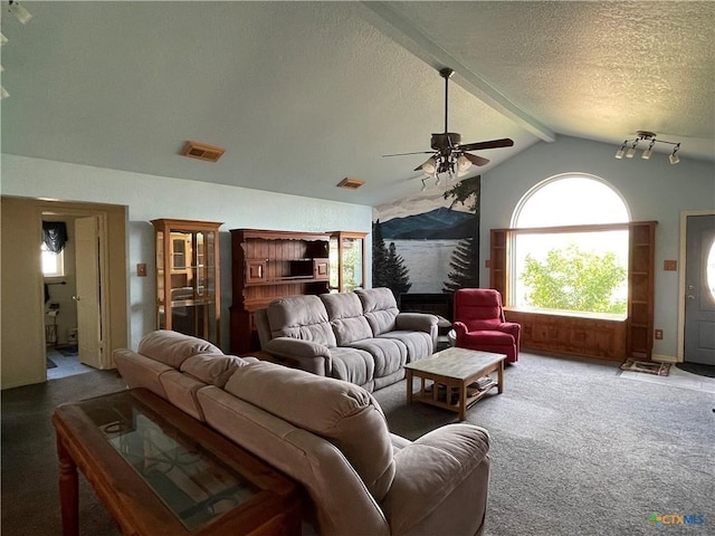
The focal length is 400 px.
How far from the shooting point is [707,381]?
14.8 ft

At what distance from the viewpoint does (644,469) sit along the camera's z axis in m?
2.67

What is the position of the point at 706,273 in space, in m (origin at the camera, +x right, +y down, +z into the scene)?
(4.43, 0.06, 5.06)

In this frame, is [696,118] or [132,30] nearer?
[132,30]

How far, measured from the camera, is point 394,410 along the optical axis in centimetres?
371

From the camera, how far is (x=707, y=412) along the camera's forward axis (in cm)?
362

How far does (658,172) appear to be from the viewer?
17.5ft

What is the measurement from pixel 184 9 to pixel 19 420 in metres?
3.63

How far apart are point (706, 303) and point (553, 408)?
3.07 meters

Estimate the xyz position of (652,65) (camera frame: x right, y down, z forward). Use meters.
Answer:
(1.83, -1.26, 2.47)

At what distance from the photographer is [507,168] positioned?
6684 millimetres

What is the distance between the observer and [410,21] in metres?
2.89

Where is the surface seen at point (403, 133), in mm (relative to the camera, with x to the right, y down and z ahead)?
(592, -1720, 5094)

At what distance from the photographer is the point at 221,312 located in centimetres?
530

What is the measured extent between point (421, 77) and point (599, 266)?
4092 mm

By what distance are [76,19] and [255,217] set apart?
10.8 ft

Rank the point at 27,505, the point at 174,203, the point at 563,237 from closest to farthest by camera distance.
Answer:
the point at 27,505
the point at 174,203
the point at 563,237

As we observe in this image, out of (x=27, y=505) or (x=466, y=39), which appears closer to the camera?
(x=27, y=505)

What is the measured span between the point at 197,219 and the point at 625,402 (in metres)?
5.15

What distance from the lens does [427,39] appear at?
3123mm

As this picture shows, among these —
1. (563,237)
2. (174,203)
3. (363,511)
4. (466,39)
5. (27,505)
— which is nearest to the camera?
(363,511)

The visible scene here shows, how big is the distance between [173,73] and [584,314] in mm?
5981

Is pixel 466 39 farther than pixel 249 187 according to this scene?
No
